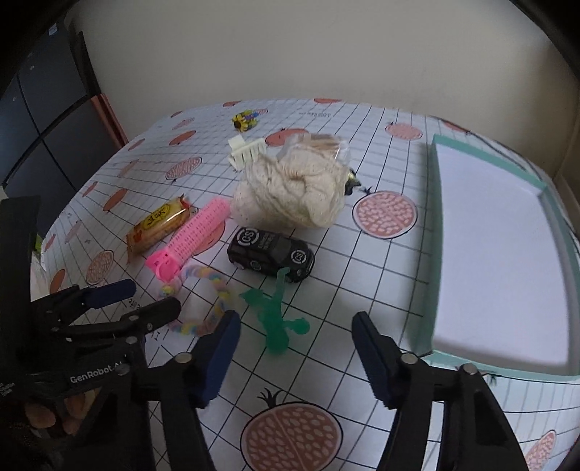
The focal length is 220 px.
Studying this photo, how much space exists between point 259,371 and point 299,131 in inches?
14.84

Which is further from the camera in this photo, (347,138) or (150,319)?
(347,138)

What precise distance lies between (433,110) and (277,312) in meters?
0.522

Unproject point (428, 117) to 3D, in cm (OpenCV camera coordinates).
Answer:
(32.1, -31.2, 35.8)

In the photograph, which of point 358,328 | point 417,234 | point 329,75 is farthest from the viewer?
point 329,75

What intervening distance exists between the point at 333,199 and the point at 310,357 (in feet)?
0.440

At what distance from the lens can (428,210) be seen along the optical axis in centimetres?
21.2

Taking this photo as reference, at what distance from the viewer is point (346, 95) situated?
1.386 feet

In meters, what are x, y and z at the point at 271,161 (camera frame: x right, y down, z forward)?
(-0.015, -0.092, 0.206)

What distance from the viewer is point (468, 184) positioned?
0.223 meters

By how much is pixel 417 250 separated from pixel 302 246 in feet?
0.365

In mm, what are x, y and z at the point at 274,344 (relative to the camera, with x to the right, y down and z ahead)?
(-9, 68, 161)

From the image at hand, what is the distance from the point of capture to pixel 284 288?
0.609 ft

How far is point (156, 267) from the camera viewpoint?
189 millimetres

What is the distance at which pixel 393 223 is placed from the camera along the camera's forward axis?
210 mm

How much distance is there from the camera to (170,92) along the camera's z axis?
2.014 ft

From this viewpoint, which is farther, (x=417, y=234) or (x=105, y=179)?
(x=105, y=179)

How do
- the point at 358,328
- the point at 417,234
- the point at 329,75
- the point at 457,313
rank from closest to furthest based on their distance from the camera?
the point at 358,328 < the point at 457,313 < the point at 417,234 < the point at 329,75

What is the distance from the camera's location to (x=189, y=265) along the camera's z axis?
21.8cm

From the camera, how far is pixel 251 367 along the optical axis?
153 millimetres

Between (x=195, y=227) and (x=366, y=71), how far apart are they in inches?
19.46

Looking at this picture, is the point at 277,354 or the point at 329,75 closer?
the point at 277,354

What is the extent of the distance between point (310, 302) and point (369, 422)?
10.7cm
